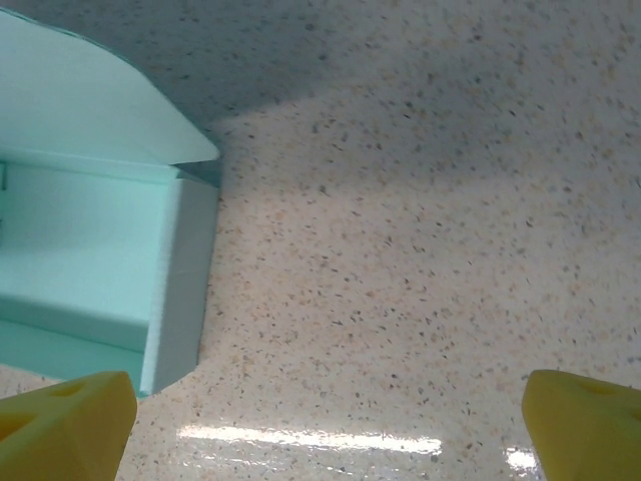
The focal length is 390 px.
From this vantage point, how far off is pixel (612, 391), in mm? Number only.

76

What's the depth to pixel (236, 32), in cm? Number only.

21.0

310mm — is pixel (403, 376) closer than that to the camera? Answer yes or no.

Yes

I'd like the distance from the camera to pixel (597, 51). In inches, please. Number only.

6.8

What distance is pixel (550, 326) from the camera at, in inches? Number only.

7.0

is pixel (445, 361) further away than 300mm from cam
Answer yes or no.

No

